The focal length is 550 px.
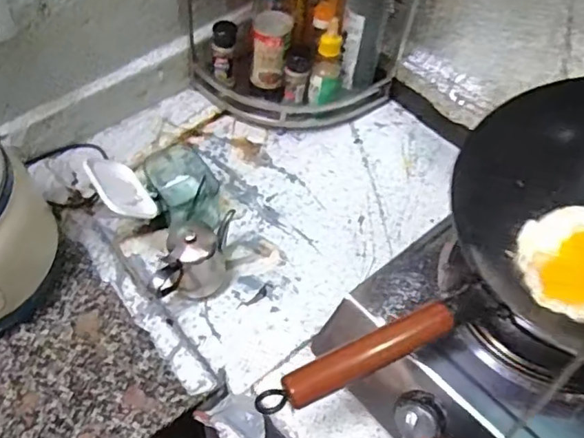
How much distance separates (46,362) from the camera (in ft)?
2.104

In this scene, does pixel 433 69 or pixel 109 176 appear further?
pixel 433 69

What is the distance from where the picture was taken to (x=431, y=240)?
0.665m

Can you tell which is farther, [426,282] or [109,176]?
[109,176]

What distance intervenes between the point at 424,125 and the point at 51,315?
645mm

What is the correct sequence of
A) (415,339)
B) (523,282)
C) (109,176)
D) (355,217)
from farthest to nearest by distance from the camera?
(355,217), (109,176), (523,282), (415,339)

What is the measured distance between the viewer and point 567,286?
58.7 centimetres

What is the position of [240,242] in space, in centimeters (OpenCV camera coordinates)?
(-7.6, 3.4, 79.0)

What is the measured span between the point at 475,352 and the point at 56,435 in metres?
0.480

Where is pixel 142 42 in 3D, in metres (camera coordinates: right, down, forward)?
(-0.232, -0.271, 0.857)

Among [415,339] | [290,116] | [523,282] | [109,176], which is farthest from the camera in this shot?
[290,116]

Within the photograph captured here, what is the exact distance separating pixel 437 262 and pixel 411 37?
0.418 m

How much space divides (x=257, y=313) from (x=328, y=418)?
0.169 meters

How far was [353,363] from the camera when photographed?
44.9 centimetres

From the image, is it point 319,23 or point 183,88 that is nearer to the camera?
point 319,23

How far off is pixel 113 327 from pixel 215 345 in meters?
0.135

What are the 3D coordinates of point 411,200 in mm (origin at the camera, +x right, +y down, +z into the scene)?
(175, -25, 855)

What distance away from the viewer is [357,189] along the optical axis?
0.860m

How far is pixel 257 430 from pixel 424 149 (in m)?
0.520

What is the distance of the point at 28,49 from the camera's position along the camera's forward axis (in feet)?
2.393

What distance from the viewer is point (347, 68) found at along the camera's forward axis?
886mm

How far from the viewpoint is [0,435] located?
22.96 inches

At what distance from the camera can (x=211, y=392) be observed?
646 mm
